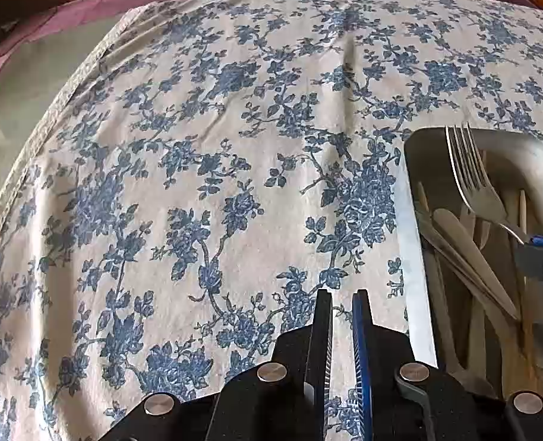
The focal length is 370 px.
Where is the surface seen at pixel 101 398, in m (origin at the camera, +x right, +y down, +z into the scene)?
(-0.118, 0.116, 0.204)

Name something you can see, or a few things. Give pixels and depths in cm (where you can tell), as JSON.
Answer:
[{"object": "blue-flowered cloth", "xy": [201, 163], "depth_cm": 30.7}, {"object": "fork", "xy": [469, 175]}, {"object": "tray", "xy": [415, 246], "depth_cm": 17.9}]

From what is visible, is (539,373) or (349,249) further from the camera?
(349,249)

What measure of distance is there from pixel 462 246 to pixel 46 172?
1.254 feet

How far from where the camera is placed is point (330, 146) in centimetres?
29.8

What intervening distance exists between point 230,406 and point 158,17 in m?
0.595

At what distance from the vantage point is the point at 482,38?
1.289ft

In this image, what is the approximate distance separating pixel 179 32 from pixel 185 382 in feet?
1.483

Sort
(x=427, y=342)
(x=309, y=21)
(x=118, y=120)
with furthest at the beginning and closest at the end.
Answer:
1. (x=309, y=21)
2. (x=118, y=120)
3. (x=427, y=342)

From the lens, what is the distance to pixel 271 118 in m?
0.329

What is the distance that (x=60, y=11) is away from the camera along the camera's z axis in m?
1.022

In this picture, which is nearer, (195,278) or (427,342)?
(427,342)

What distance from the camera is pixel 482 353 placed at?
0.178 meters

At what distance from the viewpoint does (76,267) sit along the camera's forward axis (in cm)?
26.4

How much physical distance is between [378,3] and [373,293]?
453 millimetres

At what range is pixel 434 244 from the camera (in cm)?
20.9

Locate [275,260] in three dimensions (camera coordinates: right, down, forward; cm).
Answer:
(0.2, 2.7, 24.6)

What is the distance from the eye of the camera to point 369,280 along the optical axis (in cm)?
22.8
